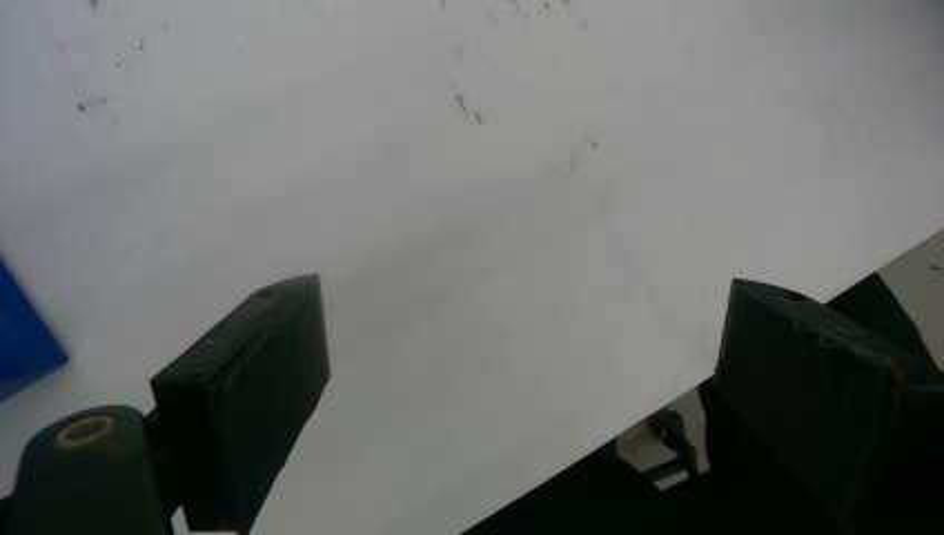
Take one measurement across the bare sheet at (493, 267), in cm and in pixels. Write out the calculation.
Actual span: about 37.9 cm
Edges: (12, 267), (876, 267)
Apparent span = 876 - 12 = 864 px
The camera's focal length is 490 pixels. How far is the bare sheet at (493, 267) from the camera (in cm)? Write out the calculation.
Distance = focal length * actual span / apparent span = 490 * 37.9 / 864 = 21.5 cm
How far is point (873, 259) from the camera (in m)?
0.242
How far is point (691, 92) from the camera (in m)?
0.223
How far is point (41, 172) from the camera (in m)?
0.179
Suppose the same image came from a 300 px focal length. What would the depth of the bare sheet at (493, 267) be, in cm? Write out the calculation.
Distance = focal length * actual span / apparent span = 300 * 37.9 / 864 = 13.2 cm
